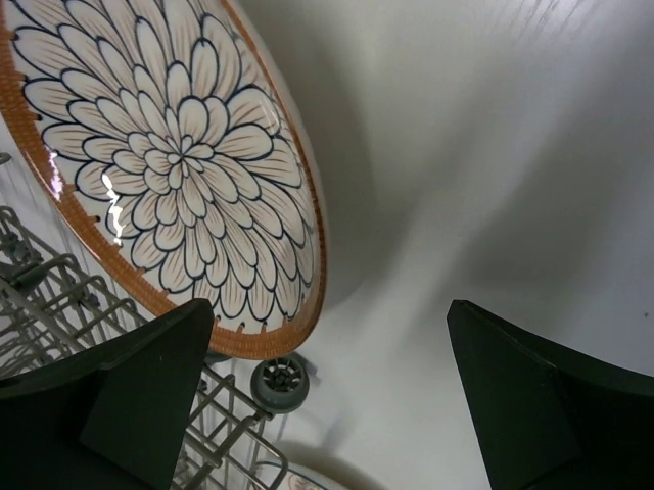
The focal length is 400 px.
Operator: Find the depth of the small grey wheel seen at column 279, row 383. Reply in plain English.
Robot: Approximately 23.7 cm.
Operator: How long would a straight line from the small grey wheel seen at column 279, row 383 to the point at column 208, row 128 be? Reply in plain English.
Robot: About 14.8 cm.
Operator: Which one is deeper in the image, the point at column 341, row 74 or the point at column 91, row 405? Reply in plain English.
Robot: The point at column 341, row 74, I'd say.
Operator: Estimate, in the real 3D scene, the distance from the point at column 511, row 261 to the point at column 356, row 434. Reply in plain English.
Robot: 17.9 cm or so.
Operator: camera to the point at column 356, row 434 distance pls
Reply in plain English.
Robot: Roughly 26.4 cm.
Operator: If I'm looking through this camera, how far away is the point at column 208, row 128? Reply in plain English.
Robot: It's about 17.4 cm away.
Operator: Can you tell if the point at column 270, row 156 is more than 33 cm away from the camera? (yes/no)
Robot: no
